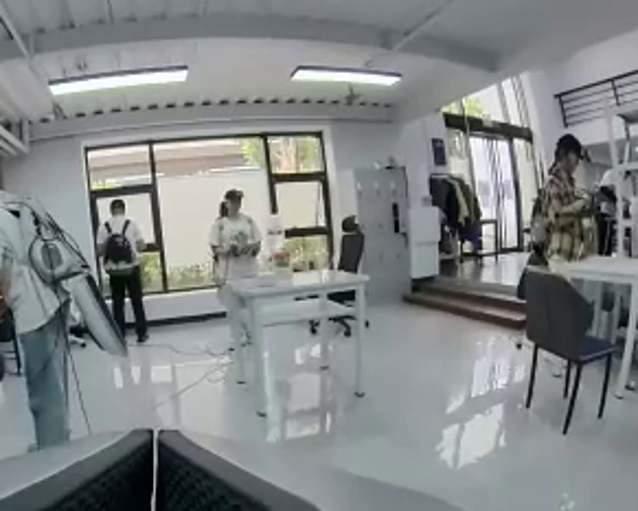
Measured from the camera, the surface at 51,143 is 10 ft away.
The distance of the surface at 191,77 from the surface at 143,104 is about 3 ft.
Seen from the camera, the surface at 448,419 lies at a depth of 6 ft.
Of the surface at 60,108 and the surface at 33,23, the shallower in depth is the surface at 33,23.
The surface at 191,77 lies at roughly 11 ft from the camera.
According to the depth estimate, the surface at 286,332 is 12 ft from the camera.
